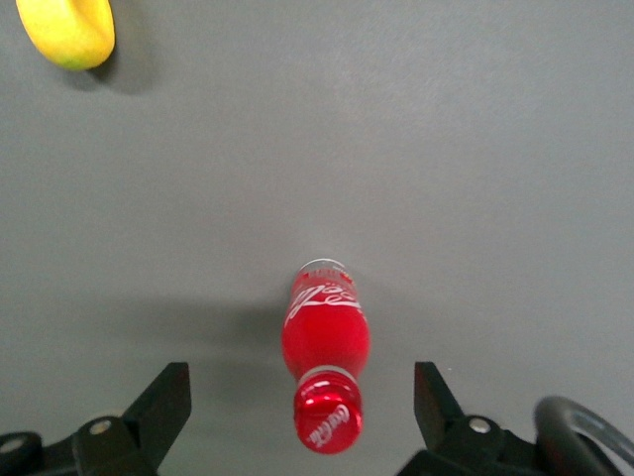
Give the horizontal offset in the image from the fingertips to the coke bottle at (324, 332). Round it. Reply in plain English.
Seen from the wrist camera, the coke bottle at (324, 332) is offset from the fingertips by 1cm to the right.

